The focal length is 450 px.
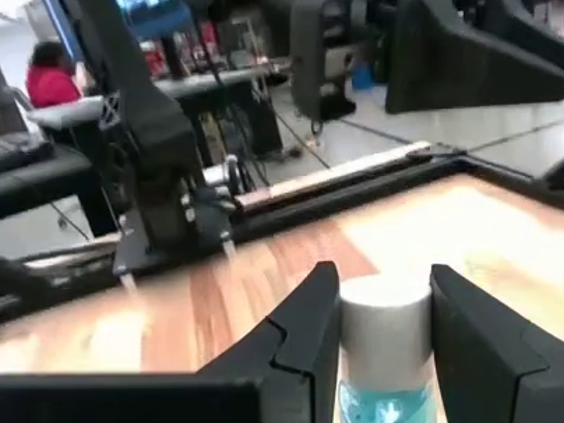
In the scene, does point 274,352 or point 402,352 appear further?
point 402,352

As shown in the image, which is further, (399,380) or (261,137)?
(261,137)

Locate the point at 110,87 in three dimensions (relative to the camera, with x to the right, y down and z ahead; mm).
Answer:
(-165, -121, 463)

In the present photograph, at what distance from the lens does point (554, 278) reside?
32.1 centimetres

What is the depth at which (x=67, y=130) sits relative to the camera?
90.6 centimetres

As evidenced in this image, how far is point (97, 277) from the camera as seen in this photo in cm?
49.9

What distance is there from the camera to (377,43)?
20.7 centimetres

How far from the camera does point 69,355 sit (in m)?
0.40

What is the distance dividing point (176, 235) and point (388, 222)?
231 mm

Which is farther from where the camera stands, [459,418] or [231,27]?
[231,27]

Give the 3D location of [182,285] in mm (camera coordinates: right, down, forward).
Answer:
(-98, 74, 470)

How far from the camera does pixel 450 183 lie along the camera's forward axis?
1.774ft

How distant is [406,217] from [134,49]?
1.074ft

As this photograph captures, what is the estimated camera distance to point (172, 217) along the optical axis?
50.3 cm

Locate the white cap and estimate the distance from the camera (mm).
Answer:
(381, 318), 93 mm

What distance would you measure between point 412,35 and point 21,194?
0.82 meters

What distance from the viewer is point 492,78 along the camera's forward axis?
0.19m

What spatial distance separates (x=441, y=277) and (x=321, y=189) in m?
0.50
